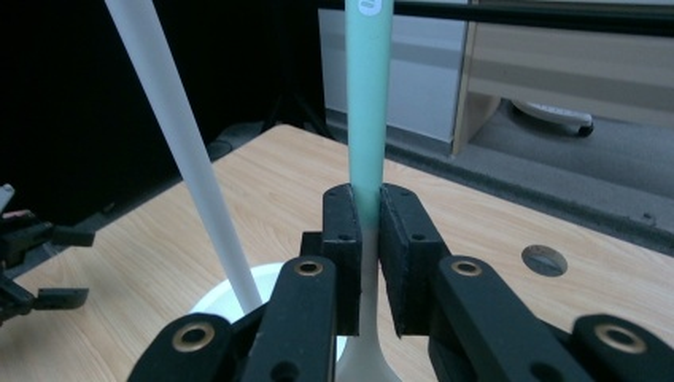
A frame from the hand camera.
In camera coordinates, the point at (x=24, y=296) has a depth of 12.7 inches.
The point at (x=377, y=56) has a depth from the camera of 3.2 inches.
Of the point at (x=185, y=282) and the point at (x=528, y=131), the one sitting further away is the point at (x=528, y=131).
